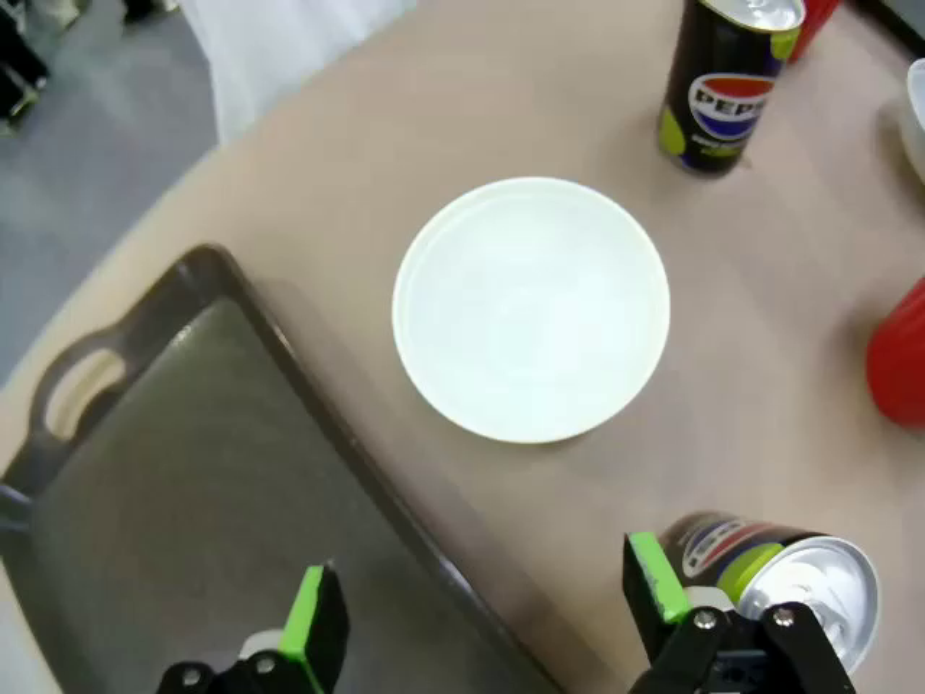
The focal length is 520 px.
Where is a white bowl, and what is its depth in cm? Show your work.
Position in the image: (531, 297)
Edges: (393, 310), (668, 310)
Span in the image = 668 − 393 = 275 px
Real span ≈ 11.0 cm
Distance from the camera = focal length × real span / span in the image = 520 × 11.0 / 275 = 20.8 cm
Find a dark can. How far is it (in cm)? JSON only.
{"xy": [737, 44], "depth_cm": 16.1}
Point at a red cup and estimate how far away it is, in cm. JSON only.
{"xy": [898, 343], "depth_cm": 18.6}
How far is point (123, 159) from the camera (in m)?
1.647
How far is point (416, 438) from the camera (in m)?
0.249
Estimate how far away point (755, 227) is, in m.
0.246
